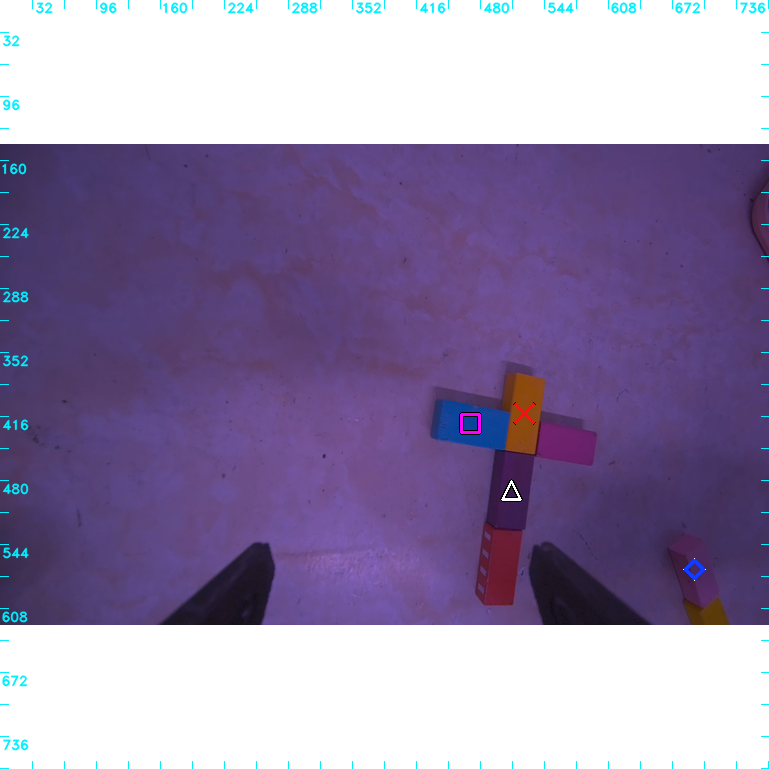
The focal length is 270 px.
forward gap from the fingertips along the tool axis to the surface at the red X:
12.7 cm.
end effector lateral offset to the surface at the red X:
Right by 10.7 cm.
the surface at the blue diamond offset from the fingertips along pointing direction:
10.1 cm.
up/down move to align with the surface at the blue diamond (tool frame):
Down by 17.4 cm.
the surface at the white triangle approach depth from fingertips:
10.0 cm.
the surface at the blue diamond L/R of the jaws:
Right.
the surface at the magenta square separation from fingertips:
13.2 cm.
